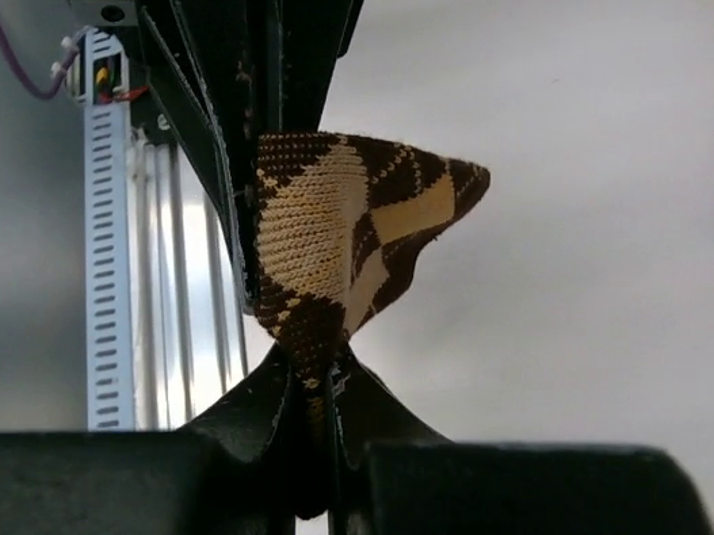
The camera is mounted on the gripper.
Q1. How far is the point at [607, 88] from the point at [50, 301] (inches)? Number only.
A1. 19.0

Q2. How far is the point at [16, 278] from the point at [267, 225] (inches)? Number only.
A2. 17.4

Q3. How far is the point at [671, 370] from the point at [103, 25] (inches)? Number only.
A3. 18.4

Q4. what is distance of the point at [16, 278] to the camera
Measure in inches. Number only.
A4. 17.4

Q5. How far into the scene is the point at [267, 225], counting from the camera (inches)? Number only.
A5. 4.0

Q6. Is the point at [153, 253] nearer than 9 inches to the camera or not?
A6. no

